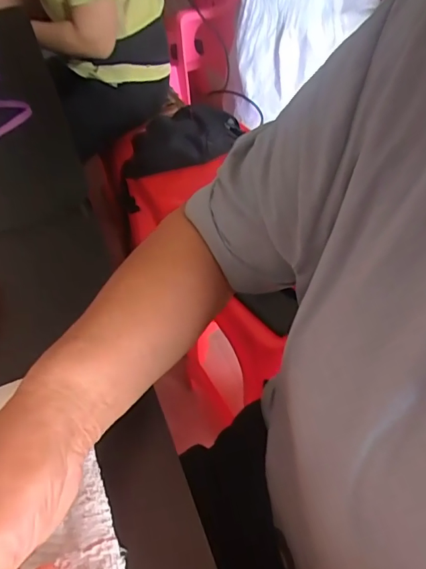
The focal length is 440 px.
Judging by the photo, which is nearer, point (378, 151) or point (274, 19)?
point (378, 151)

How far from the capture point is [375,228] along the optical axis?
23.2 centimetres

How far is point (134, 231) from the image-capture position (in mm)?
1134

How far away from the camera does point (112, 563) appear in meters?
0.245

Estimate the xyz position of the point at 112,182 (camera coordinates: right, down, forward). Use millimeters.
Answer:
(-261, -265, 1157)

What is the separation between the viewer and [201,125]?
955 mm

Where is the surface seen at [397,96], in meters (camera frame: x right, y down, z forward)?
(0.087, -0.089, 0.210)

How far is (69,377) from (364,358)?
15.7 centimetres

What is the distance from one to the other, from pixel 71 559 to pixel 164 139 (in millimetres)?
843

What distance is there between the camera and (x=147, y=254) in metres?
0.339

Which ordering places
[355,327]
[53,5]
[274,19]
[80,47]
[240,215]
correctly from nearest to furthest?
[355,327]
[240,215]
[53,5]
[80,47]
[274,19]

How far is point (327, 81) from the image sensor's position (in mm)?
249

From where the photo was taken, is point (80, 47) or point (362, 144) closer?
point (362, 144)

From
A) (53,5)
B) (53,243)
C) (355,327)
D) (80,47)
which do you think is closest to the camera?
(355,327)

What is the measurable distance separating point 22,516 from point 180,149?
33.84 inches

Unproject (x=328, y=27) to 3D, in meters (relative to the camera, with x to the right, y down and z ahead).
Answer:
(0.362, -0.803, 1.390)

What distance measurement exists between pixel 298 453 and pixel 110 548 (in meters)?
0.132

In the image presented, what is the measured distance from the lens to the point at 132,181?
1.000m

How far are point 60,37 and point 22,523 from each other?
93.7 centimetres

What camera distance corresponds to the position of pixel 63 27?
2.756 feet

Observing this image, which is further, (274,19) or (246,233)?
(274,19)

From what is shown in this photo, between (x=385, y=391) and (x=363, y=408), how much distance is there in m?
0.017

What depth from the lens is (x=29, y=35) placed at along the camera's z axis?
0.782 metres
